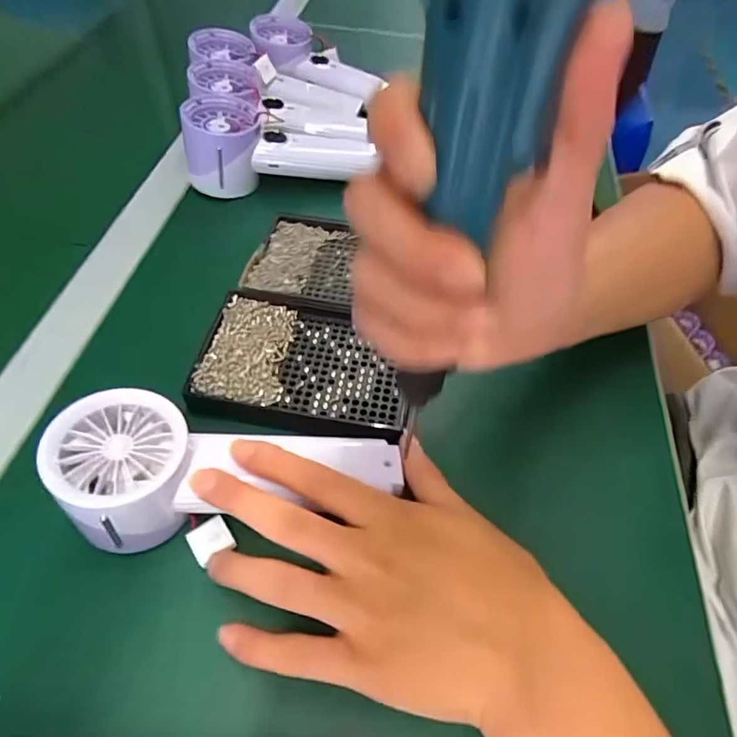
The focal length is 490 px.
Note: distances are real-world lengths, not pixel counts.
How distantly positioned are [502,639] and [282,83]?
509 mm

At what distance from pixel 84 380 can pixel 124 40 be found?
3.015ft

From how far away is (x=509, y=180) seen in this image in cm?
16.1

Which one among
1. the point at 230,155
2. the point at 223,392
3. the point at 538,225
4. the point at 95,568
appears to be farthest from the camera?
the point at 230,155

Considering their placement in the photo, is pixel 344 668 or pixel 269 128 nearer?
pixel 344 668

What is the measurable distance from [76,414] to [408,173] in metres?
0.197

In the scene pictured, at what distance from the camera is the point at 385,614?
0.212 metres

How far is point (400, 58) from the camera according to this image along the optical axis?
0.716m

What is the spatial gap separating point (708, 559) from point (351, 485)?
288 millimetres

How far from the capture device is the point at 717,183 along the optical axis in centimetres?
29.6

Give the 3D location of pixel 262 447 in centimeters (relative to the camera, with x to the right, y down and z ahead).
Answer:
(-5.5, 4.1, 25.1)

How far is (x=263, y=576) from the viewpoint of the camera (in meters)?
0.223

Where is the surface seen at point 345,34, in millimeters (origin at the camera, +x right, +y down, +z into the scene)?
(-31, -458, 673)

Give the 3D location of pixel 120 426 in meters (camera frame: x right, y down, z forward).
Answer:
(-0.126, 0.030, 0.250)

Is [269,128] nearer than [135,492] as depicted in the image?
No

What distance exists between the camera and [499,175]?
160 mm

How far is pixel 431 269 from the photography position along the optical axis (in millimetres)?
166

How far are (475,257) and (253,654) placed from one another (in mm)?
193

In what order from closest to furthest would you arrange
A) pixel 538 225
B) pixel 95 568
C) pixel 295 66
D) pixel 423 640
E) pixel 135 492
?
pixel 538 225
pixel 423 640
pixel 135 492
pixel 95 568
pixel 295 66

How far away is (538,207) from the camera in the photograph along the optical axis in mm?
163

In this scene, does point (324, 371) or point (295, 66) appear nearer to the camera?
point (324, 371)

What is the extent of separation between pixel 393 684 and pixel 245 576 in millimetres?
79

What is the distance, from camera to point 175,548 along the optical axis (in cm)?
26.2
